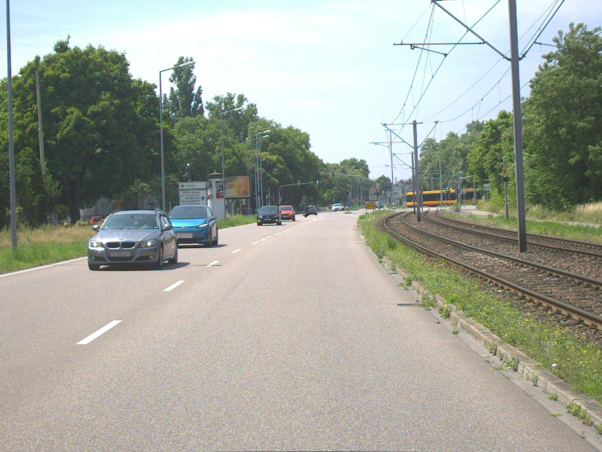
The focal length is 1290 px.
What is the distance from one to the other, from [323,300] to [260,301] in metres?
1.13

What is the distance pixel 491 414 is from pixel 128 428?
8.56 ft

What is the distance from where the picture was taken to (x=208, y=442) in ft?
27.1

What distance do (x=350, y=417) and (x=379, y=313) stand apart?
866cm

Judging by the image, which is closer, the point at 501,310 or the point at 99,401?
the point at 99,401

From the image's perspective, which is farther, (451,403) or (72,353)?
(72,353)

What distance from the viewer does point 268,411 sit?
9427 millimetres

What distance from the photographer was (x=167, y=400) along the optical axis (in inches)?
388

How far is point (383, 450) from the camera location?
8.00 meters

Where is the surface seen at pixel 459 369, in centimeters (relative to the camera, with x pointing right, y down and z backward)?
(146, 131, -1183)

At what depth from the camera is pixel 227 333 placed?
1511 cm

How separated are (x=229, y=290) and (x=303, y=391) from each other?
1171 centimetres

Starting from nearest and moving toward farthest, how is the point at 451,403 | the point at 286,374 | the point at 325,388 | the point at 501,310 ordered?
the point at 451,403, the point at 325,388, the point at 286,374, the point at 501,310

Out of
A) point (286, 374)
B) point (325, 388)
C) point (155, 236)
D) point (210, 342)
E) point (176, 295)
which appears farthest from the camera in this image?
point (155, 236)

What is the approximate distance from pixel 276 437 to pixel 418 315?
375 inches

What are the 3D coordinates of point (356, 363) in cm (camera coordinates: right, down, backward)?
(52, 129, -1224)

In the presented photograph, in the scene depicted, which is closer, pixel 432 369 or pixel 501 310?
pixel 432 369

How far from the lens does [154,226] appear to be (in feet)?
103

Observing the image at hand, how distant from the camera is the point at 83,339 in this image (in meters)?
14.4

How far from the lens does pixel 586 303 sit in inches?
738

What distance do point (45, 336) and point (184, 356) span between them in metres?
2.58

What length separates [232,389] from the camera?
10547 mm

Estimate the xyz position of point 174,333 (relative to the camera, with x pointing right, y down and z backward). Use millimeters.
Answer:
(-1479, 1244, -15002)
